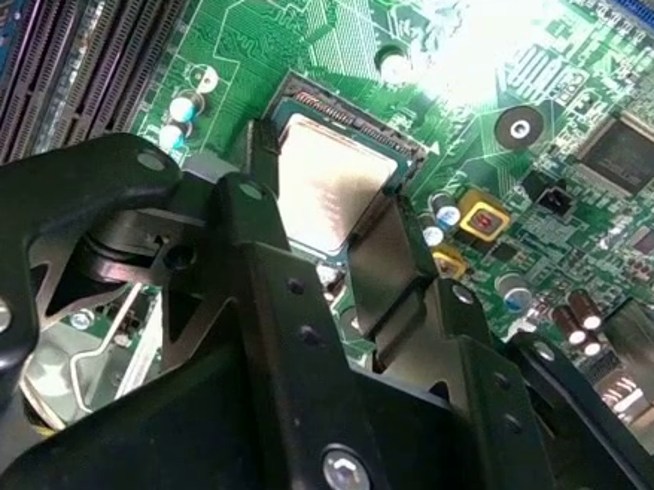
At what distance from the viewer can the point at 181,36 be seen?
0.14m

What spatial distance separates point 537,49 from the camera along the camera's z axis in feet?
0.48

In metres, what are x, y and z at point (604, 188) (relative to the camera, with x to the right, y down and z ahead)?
(0.076, -0.016, 0.167)

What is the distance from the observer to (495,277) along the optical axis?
0.599 feet

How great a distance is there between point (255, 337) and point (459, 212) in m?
0.10

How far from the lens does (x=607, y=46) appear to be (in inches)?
5.74

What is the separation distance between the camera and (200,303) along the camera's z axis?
0.11m

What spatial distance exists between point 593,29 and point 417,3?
0.04 m

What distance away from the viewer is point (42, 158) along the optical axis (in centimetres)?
9.0

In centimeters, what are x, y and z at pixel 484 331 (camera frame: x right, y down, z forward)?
(3.1, 1.7, 12.0)

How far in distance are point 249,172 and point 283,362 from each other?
0.06m

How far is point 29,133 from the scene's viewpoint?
14.4cm

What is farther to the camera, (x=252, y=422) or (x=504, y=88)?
(x=504, y=88)

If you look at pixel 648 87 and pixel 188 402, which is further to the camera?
pixel 648 87

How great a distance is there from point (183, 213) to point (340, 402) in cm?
5.0

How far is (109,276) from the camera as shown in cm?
10.4

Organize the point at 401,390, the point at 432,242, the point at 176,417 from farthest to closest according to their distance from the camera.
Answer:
the point at 432,242 > the point at 401,390 > the point at 176,417

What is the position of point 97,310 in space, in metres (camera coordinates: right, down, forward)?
(-0.069, 0.020, 0.172)

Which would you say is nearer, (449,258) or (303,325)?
(303,325)

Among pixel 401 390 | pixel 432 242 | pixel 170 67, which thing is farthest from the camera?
pixel 432 242

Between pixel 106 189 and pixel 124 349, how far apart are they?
0.320ft

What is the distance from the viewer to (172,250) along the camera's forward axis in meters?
0.11
